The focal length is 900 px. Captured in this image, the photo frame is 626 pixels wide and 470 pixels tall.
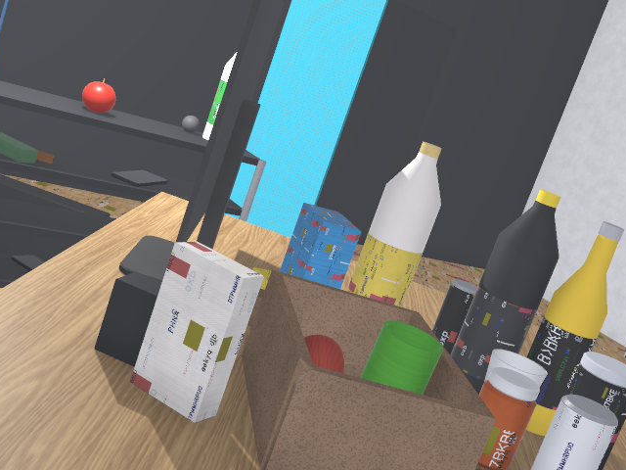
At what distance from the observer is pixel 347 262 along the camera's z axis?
127.9 cm

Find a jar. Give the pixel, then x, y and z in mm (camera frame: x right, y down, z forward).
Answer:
[510, 414], at (228, 208, 1038)

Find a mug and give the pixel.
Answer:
(403, 357)

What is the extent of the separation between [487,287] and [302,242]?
27.0 centimetres

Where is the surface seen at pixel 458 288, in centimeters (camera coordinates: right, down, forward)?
(21.5, 7.9, 132.8)

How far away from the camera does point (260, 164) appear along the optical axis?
220.5cm

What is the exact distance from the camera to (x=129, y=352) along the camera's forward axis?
0.997 m

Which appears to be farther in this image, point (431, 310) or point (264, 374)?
point (431, 310)

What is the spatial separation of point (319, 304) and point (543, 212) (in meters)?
0.343

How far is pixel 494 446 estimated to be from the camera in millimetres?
1047

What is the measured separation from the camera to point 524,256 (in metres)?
1.209

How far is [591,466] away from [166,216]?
0.945 m

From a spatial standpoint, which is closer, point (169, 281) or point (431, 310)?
point (169, 281)

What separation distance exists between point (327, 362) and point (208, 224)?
47.0cm

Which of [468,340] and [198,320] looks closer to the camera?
[198,320]

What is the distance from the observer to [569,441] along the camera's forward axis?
3.241 feet

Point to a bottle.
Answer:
(510, 289)

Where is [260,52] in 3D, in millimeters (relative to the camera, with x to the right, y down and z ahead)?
(-80, -279, 1380)

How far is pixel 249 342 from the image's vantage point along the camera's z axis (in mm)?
1112

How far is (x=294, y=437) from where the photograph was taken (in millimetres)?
844

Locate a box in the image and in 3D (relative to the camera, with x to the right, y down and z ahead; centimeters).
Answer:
(196, 330), at (-11.8, 9.7, 91.4)
